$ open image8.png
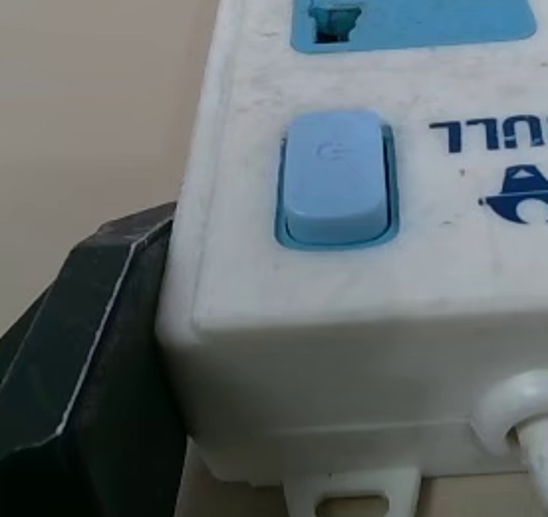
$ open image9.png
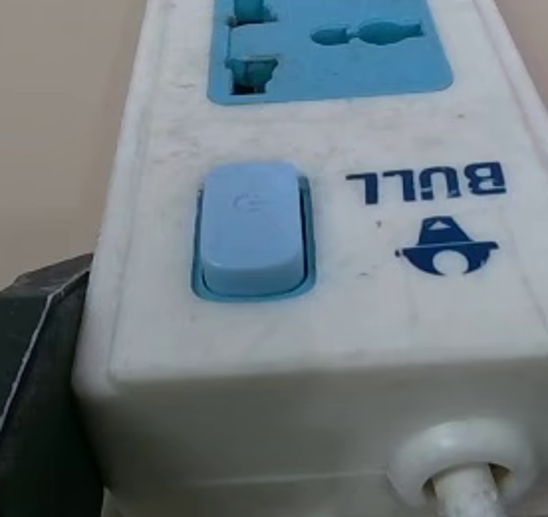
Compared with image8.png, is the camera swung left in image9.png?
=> no
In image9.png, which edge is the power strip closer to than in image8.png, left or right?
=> left
